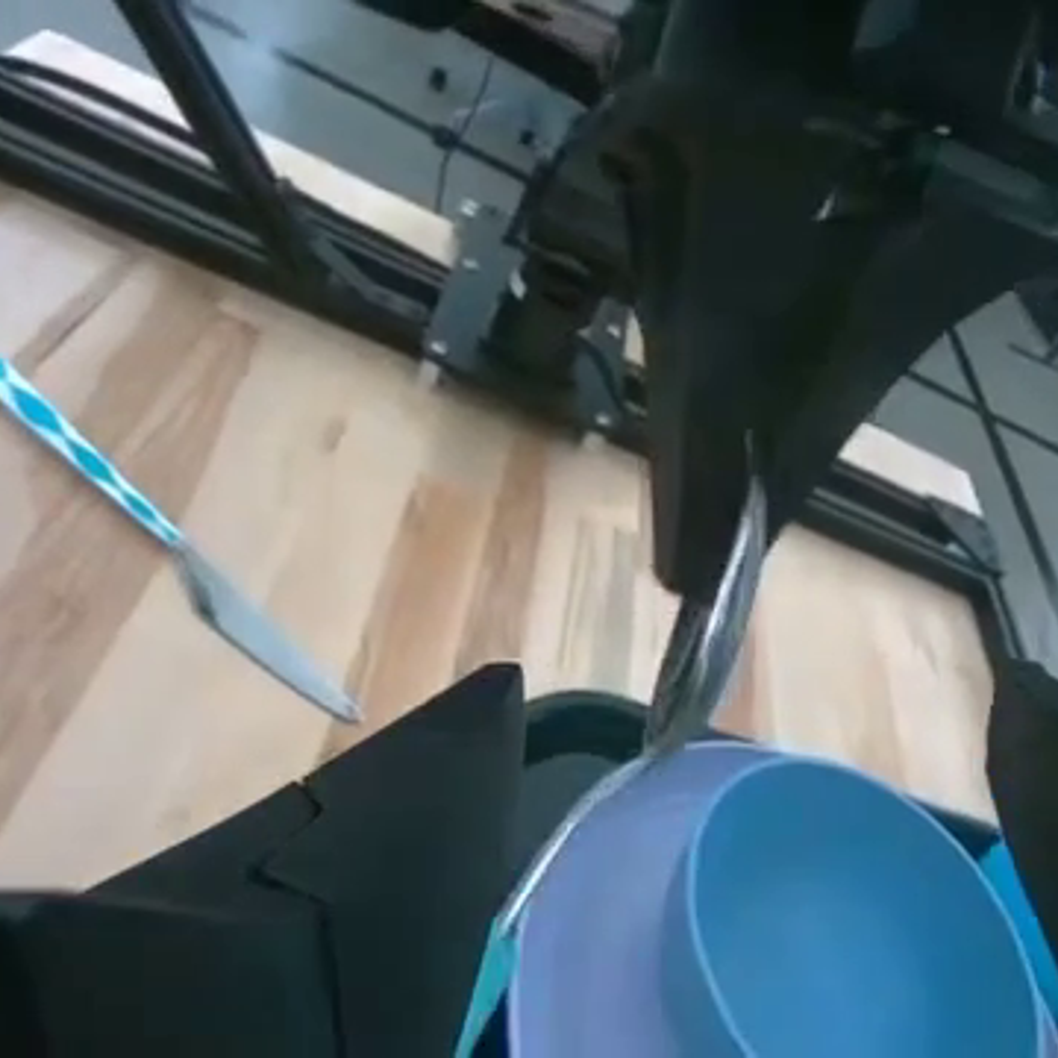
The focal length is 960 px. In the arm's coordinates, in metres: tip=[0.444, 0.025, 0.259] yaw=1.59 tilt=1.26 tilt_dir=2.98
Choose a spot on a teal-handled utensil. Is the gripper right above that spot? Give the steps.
Teal-handled utensil: at (233, 615)
Going straight down, the gripper lands: below the picture
Gap right in the picture ≈ -0.066 m
Gap up in the picture ≈ 0.211 m
Picture right, in the arm's axes = (cos(yaw), sin(yaw)) = (cos(1.59), sin(1.59)) = (-0.019, 1.000)
Picture up, in the arm's axes = (-sin(yaw), cos(yaw)) = (-1.000, -0.019)
Move = gap right × picture right + gap up × picture up = -0.066 × (-0.019, 1.000) + 0.211 × (-1.000, -0.019) = (-0.210, -0.070) m
Goal = tip + move = (0.444, 0.025) + (-0.210, -0.070) = (0.234, -0.045) m
Length of the move = √((-0.210)² + (-0.070)²) = 0.221 m
Lined up (within 0.02 m)? 0.221 ≥ 0.02, so no
